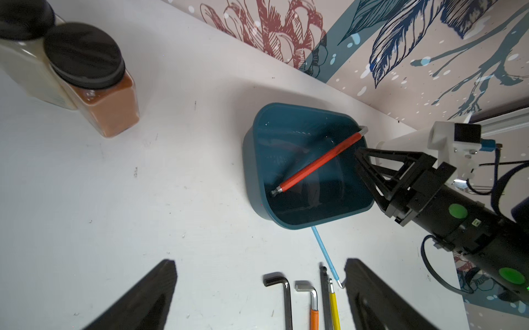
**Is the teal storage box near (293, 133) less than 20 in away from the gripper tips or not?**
Yes.

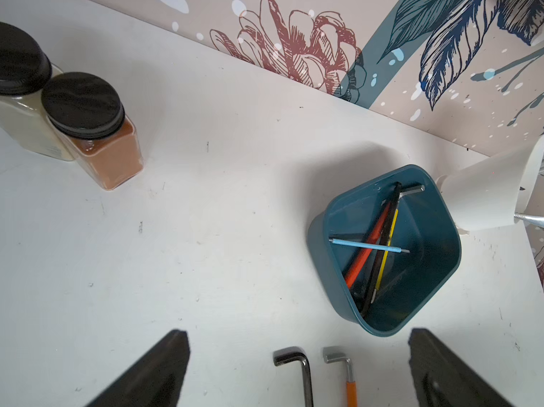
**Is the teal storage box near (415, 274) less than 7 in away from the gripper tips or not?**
No.

